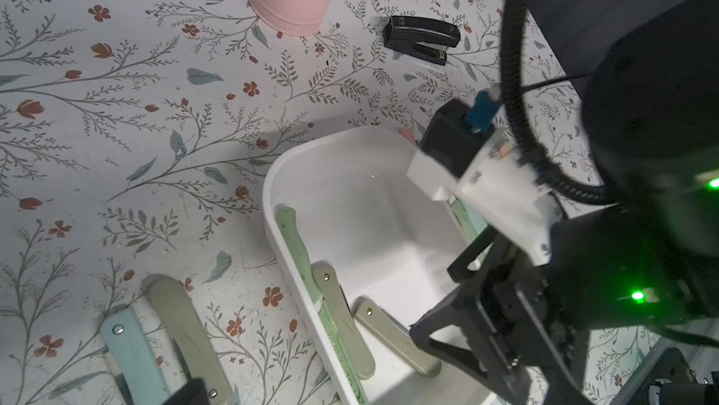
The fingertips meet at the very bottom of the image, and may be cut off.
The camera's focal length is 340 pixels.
approach-axis distance from the jaw tips to the white storage box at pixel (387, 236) (cm) = 24.9
required lateral move for the white storage box = right
